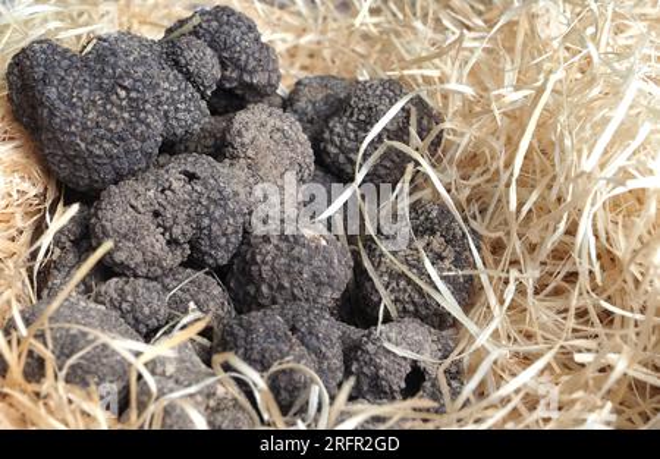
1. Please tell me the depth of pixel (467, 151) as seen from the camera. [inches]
About 18.4 in.
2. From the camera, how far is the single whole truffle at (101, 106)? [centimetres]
42.6 cm.
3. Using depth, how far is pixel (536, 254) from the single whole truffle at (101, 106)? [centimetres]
roughly 13.9 cm
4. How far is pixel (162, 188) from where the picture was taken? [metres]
It's about 0.424 m away.
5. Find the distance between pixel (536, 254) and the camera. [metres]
Approximately 0.434 m.
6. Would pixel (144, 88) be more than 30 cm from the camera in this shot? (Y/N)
Y
